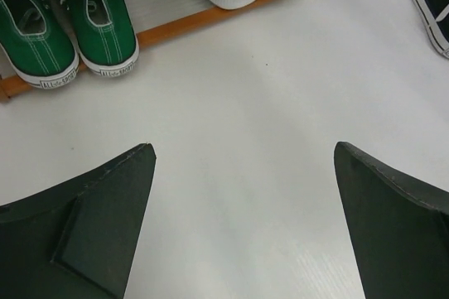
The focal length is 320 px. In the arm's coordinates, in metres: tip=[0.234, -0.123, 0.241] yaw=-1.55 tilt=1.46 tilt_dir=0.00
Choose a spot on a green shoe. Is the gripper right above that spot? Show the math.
Green shoe: pixel (13, 10)
Spot straight below the gripper: (209, 247)
Offset right in the picture: about -0.232 m
Offset up in the picture: about 0.213 m
Picture right, in the arm's axes = (cos(yaw), sin(yaw)) = (cos(-1.55), sin(-1.55)) = (0.021, -1.000)
Picture up, in the arm's axes = (-sin(yaw), cos(yaw)) = (1.000, 0.021)
Move = offset right * picture right + offset up * picture up = -0.232 * (0.021, -1.000) + 0.213 * (1.000, 0.021) = (0.208, 0.236) m
Target = tip + move = (0.234, -0.123) + (0.208, 0.236) = (0.442, 0.113) m
Distance to move = sqrt(0.208^2 + 0.236^2) = 0.315 m
Lined up (within 0.02 m)? 0.315 >= 0.02, so no
